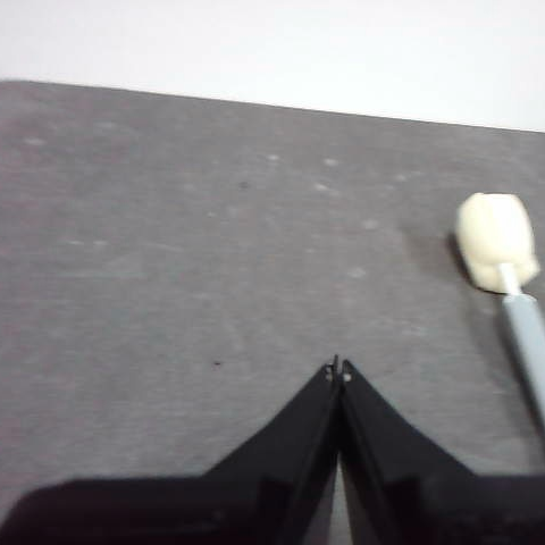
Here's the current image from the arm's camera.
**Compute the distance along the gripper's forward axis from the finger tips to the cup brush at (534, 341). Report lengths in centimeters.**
approx. 17.3 cm

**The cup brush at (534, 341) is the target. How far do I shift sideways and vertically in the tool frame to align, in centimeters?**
right 12.2 cm, down 8.1 cm

